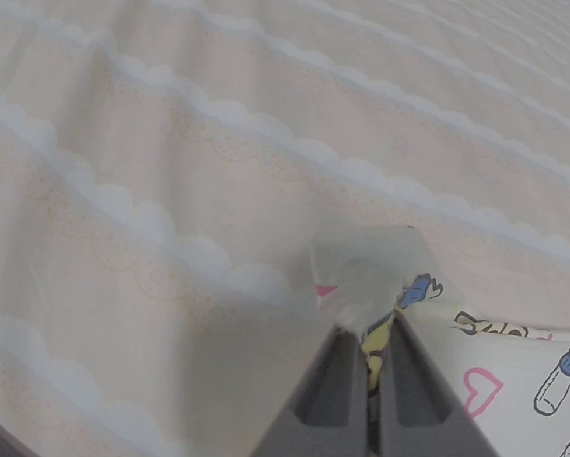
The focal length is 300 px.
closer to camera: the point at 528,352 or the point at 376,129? The point at 528,352
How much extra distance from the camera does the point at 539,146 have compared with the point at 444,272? Roughly 4.0 cm
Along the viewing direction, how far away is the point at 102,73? Roughly 17.3 cm
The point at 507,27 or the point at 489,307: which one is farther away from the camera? The point at 507,27
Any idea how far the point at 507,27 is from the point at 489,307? Roughly 37.3 cm
